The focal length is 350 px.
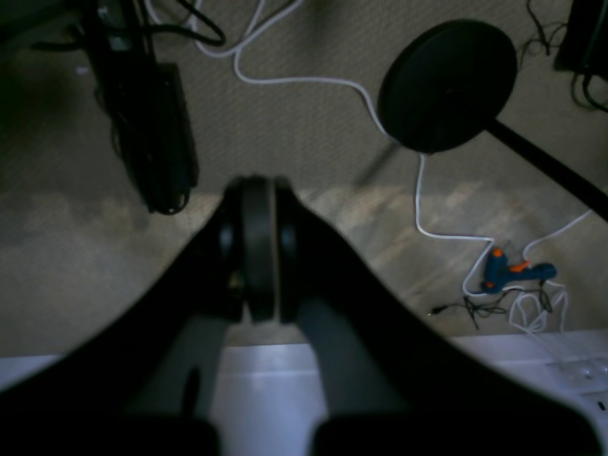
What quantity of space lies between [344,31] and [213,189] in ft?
1.16

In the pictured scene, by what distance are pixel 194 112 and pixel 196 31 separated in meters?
0.12

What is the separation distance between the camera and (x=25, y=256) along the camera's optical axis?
69.0 cm

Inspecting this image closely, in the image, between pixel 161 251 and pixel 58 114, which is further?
pixel 161 251

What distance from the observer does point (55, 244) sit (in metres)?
0.69

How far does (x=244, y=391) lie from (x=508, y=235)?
79.3 centimetres

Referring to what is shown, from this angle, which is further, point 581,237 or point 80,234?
point 581,237

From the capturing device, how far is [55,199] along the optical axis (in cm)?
62.0

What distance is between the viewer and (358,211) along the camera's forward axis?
2.521 feet

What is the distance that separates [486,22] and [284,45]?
313 millimetres

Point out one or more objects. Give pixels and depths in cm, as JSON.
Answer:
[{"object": "blue glue gun", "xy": [513, 273], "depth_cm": 98.7}]

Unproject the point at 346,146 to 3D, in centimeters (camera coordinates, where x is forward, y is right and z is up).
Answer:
(66.0, 7.7, 15.2)

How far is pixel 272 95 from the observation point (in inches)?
22.49

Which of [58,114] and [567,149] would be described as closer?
[58,114]

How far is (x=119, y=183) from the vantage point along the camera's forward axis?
0.62 metres

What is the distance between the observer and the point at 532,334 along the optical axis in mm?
1245

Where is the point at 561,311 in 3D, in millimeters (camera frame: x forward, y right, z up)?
(1172, 806, -263)

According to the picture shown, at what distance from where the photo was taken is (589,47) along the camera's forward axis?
62.5cm
